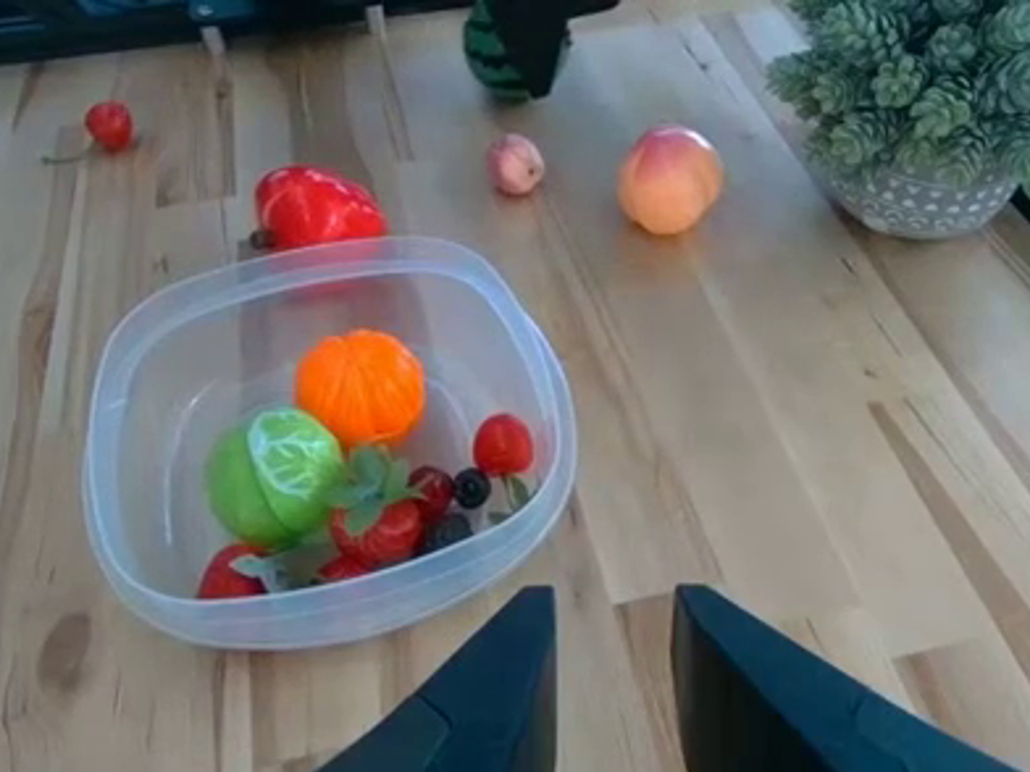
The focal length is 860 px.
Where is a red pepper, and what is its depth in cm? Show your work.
Pixel: (313, 208)
Opposite edges: (256, 207), (377, 207)
Span in pixels = 377 - 256 = 121 px
Physical span ~ 5.5 cm
Distance = focal length * physical span / span in pixels = 860 * 5.5 / 121 = 39.1 cm
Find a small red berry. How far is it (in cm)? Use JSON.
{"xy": [503, 434], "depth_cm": 33.3}
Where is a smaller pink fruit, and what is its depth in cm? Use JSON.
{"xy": [513, 156], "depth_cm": 45.3}
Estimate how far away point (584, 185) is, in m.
0.476
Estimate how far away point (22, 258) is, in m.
0.440
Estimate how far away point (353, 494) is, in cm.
29.8
